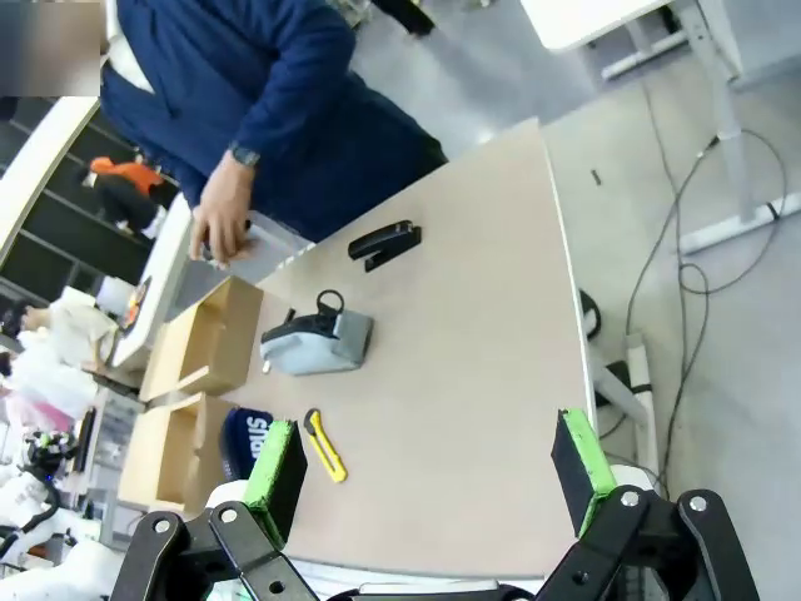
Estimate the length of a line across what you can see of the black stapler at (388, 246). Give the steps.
Physical size ≈ 5.0 cm
Endpoints: (379, 229), (394, 257)
Apparent size = √((394 - 379)² + (257 - 229)²) = 32 px
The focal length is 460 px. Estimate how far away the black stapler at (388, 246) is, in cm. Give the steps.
Depth = focal length · physical size / apparent size = 460 · 5.0 / 32 = 71.9 cm
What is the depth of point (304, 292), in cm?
88.9
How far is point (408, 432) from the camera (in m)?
0.554
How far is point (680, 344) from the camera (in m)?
1.199
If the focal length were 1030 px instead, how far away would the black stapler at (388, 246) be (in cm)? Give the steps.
Depth = focal length · physical size / apparent size = 1030 · 5.0 / 32 = 160.9 cm
